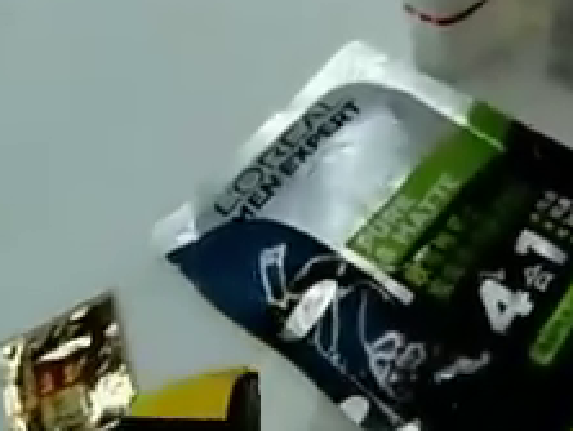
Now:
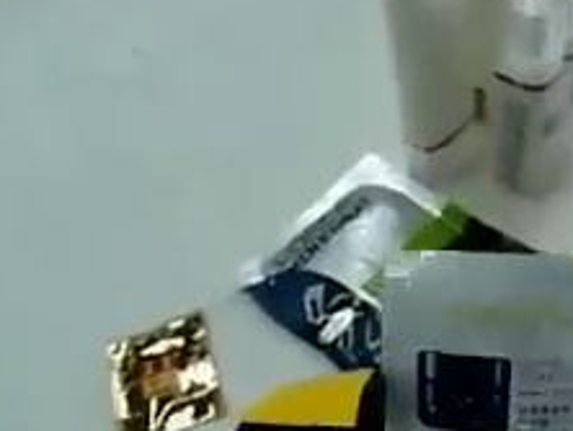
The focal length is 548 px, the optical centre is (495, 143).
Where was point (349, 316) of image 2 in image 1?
[331, 293]
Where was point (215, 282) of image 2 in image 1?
[133, 245]
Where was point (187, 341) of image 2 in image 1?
[95, 341]
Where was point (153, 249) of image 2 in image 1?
[57, 200]
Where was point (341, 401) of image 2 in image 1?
on the gripper
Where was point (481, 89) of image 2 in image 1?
out of view
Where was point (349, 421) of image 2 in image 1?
on the gripper
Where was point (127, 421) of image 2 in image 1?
out of view
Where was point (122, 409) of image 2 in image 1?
out of view
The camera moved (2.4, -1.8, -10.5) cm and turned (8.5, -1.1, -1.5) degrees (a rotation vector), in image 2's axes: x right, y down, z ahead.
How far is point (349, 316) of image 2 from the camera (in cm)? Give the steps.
Same point in image 1: (331, 293)
Lens distortion: too large to triangulate
Depth by eye ≈ 25.4 cm
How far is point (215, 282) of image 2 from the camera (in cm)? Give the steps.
Same point in image 1: (133, 245)
Lens distortion: too large to triangulate
Depth by eye ≈ 26.6 cm
